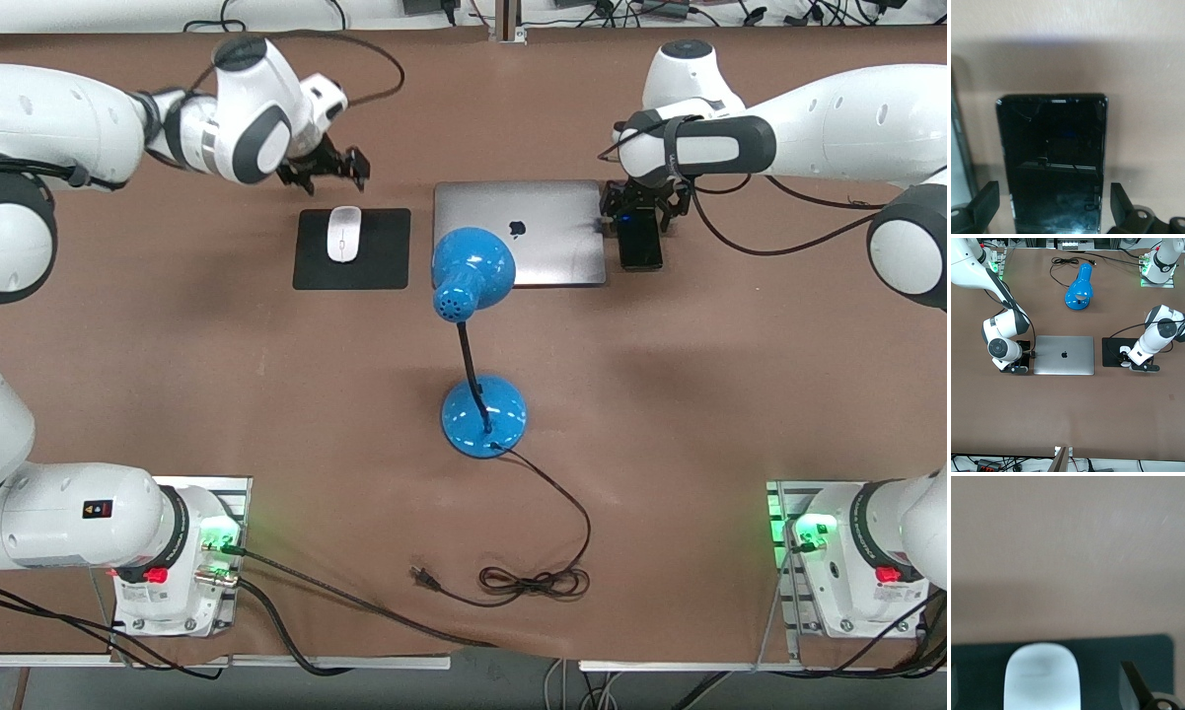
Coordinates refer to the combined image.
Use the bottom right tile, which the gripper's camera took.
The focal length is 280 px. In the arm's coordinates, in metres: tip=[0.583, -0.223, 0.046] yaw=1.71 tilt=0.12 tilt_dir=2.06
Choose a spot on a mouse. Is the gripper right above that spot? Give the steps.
Mouse: at (1042, 688)
Going straight down, the gripper lands at: (1035, 636)
Gap right in the image ≈ 0.003 m
Gap up in the image ≈ -0.033 m
Image right, in the arm's axes = (cos(yaw), sin(yaw)) = (cos(1.71), sin(1.71)) = (-0.139, 0.990)
Image up, in the arm's axes = (-sin(yaw), cos(yaw)) = (-0.990, -0.139)
Move = gap right * image right + gap up * image up = 0.003 * (-0.139, 0.990) + (-0.033) * (-0.990, -0.139) = (0.032, 0.008) m
Goal = tip + move = (0.583, -0.223) + (0.032, 0.008) = (0.615, -0.215) m
Distance to move = sqrt(0.032^2 + 0.008^2) = 0.033 m
Lined up (within 0.02 m)? 0.033 >= 0.02, so no
